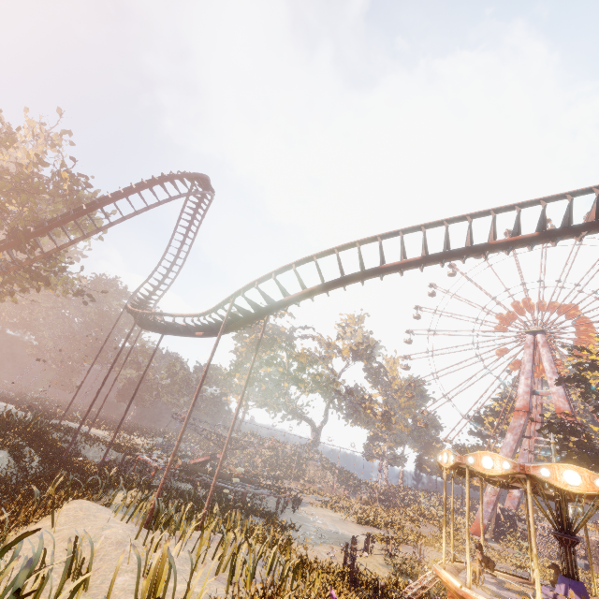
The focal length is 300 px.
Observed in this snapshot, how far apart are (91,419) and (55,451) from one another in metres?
27.4

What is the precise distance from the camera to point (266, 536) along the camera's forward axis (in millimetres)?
13406

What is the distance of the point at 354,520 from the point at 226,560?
1899 cm

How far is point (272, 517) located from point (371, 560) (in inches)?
220

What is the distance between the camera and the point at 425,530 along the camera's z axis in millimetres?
30188

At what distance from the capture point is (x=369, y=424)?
73625 millimetres

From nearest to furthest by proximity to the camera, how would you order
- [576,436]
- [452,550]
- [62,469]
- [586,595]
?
[586,595]
[452,550]
[62,469]
[576,436]

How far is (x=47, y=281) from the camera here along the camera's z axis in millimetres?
22953

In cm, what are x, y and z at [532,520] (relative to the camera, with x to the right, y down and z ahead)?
(643, 612, 828)

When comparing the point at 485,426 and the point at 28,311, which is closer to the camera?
the point at 485,426

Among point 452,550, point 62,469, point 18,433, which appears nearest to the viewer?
point 452,550

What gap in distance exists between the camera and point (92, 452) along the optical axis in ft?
70.6

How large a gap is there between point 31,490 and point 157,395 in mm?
76039

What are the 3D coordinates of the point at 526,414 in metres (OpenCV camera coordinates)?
(29.27, 14.79, 38.62)

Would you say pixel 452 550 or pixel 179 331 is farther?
pixel 179 331

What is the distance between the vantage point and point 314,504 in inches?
1032

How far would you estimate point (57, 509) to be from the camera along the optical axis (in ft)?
32.0

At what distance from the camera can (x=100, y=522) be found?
898 centimetres

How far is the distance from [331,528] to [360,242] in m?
18.6

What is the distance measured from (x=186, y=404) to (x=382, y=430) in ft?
171

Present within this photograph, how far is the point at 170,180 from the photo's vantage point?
22.4m

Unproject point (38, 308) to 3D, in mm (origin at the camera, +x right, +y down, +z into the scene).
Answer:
(-57332, 1956, 65875)

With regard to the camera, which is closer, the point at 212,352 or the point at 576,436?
the point at 212,352
